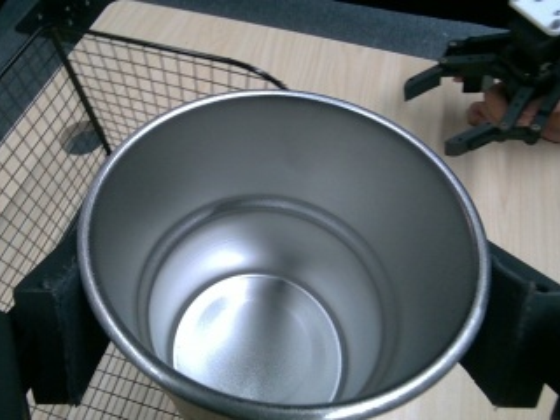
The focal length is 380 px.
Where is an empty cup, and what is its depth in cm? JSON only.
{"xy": [284, 263], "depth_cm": 11.4}
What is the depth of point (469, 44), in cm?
37.7
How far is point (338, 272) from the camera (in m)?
0.104
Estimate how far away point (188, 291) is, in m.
0.110
